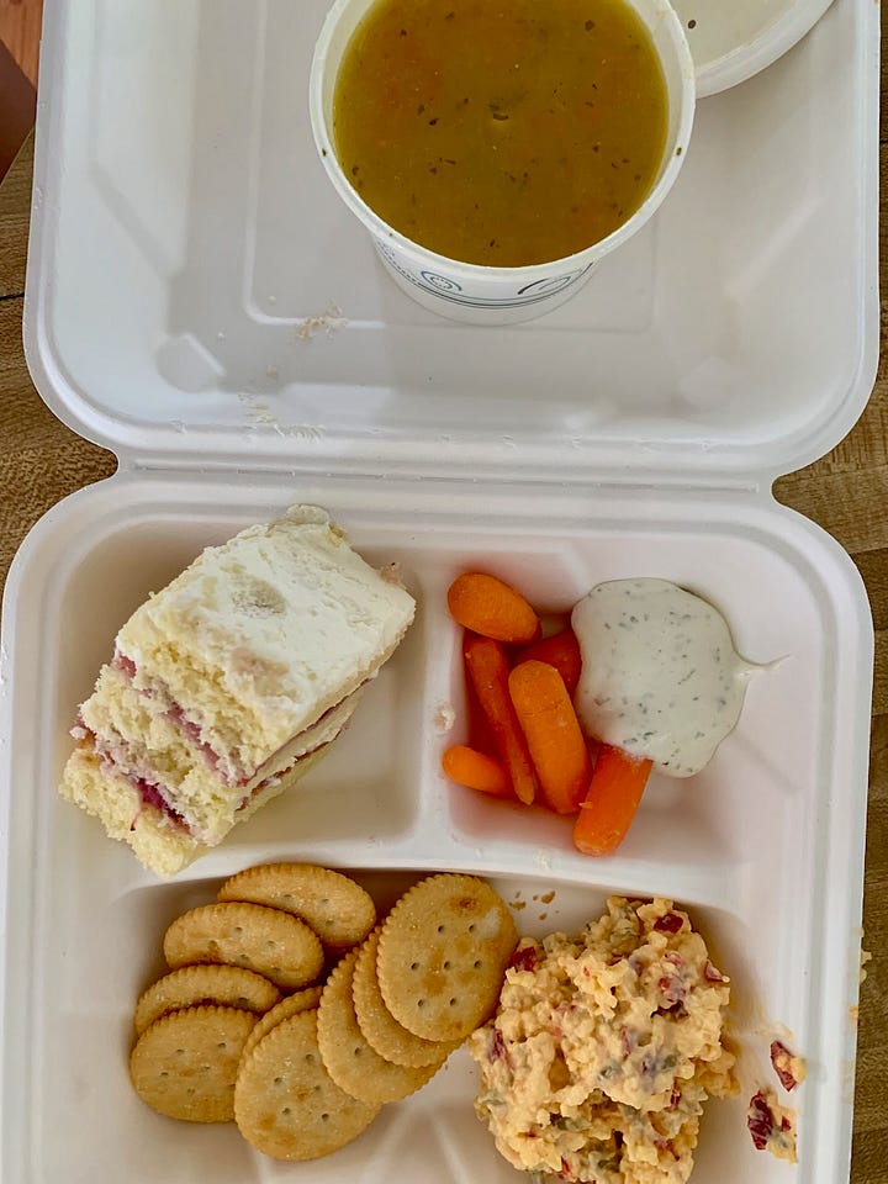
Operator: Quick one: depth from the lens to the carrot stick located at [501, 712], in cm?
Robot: 42.3 cm
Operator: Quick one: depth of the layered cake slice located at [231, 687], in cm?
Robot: 37.3 cm
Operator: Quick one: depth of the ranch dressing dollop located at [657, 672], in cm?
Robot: 41.7 cm
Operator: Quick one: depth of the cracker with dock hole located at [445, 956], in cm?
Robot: 41.7 cm
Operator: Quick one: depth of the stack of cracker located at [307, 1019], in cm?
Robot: 41.5 cm
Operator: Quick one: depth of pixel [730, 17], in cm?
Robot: 39.9 cm
